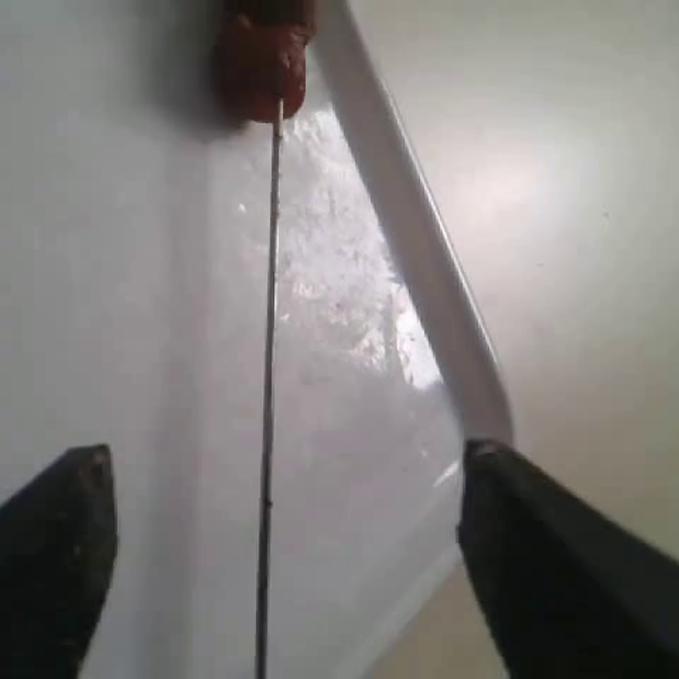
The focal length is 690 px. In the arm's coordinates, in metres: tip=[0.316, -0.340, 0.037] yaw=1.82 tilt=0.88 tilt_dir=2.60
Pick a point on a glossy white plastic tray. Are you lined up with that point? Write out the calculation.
Glossy white plastic tray: pixel (48, 244)
Spot straight below the gripper: (142, 484)
Gap right in the image ≈ -0.025 m
Gap up in the image ≈ 0.052 m
Image right, in the arm's axes = (cos(yaw), sin(yaw)) = (cos(1.82), sin(1.82)) = (-0.247, 0.969)
Image up, in the arm's axes = (-sin(yaw), cos(yaw)) = (-0.969, -0.247)
Move = gap right · image right + gap up · image up = -0.025 · (-0.247, 0.969) + 0.052 · (-0.969, -0.247) = (-0.044, -0.037) m
Target = tip + move = (0.316, -0.340) + (-0.044, -0.037) = (0.272, -0.377) m
Length of the move = √((-0.044)² + (-0.037)²) = 0.057 m
Lined up (within 0.02 m)? 0.057 ≥ 0.02, so no
